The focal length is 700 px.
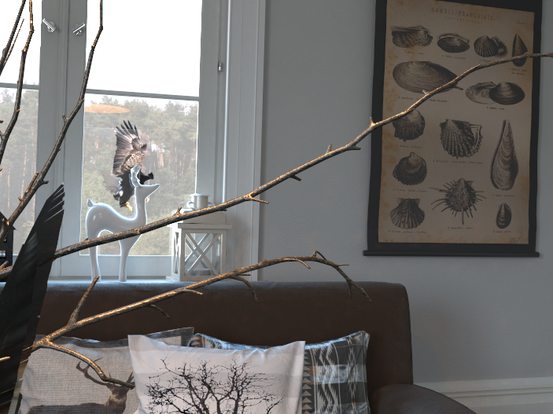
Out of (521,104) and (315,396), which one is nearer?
(315,396)

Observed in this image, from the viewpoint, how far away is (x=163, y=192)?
264 centimetres

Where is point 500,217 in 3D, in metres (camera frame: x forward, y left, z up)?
(2.86, -0.94, -0.05)

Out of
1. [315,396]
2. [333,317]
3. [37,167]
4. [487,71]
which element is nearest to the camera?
[315,396]

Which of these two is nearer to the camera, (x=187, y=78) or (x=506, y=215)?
(x=187, y=78)

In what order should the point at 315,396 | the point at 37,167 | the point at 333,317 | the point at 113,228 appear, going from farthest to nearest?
the point at 37,167 → the point at 113,228 → the point at 333,317 → the point at 315,396

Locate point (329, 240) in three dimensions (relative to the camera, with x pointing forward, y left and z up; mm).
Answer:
(2737, -208, -133)

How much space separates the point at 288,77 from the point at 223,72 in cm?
25

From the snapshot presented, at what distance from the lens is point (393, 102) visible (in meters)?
2.75

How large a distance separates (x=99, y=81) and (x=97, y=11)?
255mm

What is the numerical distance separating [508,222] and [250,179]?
3.63 ft

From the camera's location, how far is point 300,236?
271 cm

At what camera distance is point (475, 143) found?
283 centimetres

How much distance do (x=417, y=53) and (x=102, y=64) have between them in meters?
1.21

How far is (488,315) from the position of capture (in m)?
2.89

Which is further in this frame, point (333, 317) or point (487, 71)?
point (487, 71)

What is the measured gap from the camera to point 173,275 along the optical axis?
254 centimetres

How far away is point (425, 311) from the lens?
283 centimetres

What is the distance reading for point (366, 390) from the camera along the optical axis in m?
1.96

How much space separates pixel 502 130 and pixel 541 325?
2.84 feet

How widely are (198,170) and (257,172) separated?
225 millimetres

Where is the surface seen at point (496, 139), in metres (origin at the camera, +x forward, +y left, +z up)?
(2.85, -0.92, 0.28)

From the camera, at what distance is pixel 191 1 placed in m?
2.66
